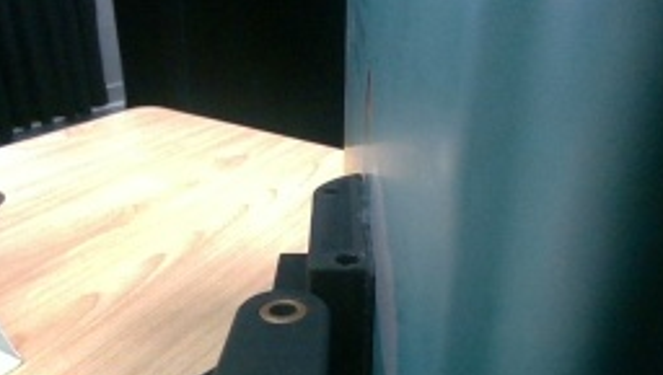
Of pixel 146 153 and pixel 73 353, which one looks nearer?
pixel 73 353

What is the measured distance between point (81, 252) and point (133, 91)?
3.854 ft

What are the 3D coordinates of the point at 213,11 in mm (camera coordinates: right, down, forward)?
(-275, -411, 1329)

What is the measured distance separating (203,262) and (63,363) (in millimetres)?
101

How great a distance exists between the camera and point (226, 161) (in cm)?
48.8

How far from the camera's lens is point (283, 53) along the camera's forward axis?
1251mm

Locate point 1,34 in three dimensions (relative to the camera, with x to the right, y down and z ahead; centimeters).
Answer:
(-112.3, -51.9, 192.7)

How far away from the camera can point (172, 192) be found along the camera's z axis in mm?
427

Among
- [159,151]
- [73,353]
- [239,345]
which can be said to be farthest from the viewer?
[159,151]

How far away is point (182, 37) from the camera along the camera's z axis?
135.0 cm

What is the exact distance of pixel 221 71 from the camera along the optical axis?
136.9 cm

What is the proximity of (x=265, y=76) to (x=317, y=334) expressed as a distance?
1.26m

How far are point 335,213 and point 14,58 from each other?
223.1cm

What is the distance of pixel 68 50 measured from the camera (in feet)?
7.16

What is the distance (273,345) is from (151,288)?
259mm

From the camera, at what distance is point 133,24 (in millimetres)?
1363

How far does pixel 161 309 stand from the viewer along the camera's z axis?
297mm

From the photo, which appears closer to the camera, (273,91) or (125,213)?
(125,213)

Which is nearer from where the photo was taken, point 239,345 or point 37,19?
point 239,345

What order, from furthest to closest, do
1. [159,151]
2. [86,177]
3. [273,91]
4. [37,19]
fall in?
[37,19], [273,91], [159,151], [86,177]

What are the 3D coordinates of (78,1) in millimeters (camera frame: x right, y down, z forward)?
(-968, -714, 2178)

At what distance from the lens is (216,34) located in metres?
1.35

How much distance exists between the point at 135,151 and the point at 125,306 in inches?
9.28
